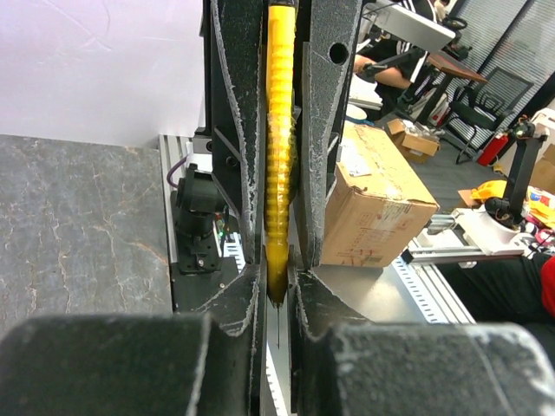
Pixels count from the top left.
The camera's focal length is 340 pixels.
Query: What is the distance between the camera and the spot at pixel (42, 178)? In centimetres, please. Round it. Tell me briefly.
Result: Around 61 centimetres.
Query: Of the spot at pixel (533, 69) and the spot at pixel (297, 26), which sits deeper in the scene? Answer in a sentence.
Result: The spot at pixel (533, 69) sits farther back.
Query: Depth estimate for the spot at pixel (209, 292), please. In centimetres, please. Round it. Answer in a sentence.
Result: That's 55 centimetres.
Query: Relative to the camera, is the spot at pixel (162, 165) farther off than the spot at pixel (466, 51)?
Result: no
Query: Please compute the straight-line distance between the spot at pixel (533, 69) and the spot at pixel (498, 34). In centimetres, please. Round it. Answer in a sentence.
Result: It's about 59 centimetres.
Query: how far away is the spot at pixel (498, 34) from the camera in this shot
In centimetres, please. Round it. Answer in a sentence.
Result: The depth is 363 centimetres.
